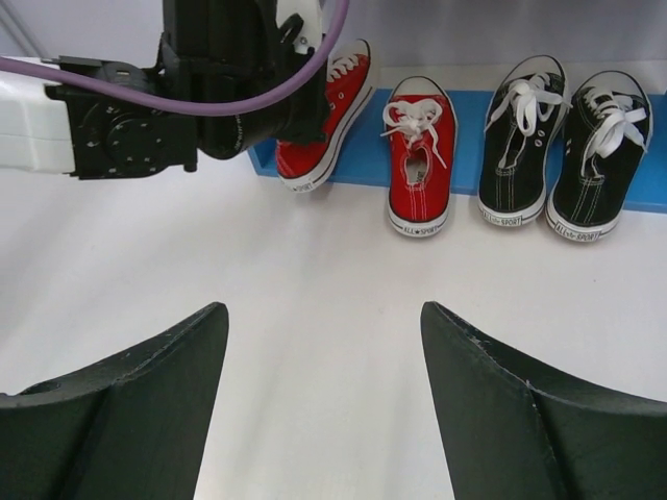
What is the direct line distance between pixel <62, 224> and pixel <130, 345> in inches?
10.2 in
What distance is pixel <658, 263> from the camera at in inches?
15.2 in
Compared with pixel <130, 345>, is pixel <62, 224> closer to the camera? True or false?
false
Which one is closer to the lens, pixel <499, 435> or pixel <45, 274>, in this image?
pixel <499, 435>
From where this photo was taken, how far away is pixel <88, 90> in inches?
9.3 in
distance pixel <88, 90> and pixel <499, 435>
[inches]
10.7 in
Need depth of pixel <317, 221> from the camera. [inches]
19.3 in
